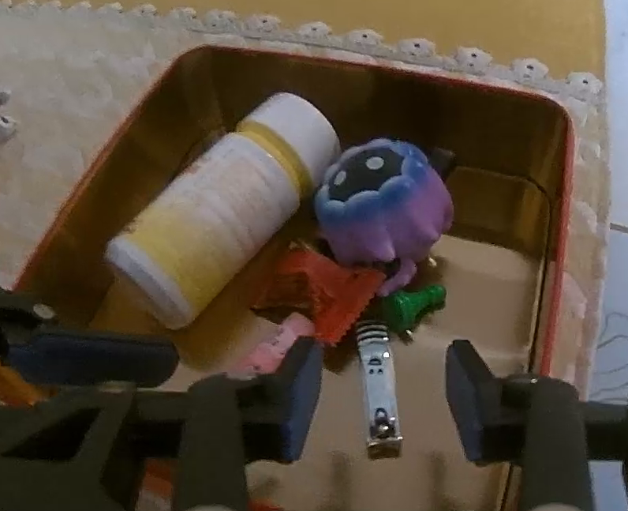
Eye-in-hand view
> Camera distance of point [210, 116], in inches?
It's 11.3 inches away.
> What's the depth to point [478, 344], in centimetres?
The depth is 22.9 centimetres.
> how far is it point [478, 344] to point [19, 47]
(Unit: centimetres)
I'd say 40.0 centimetres.
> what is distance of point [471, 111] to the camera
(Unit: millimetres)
Around 239 millimetres.
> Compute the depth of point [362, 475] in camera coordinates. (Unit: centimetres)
Maybe 20.6 centimetres.
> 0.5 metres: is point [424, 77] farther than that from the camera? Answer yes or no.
No
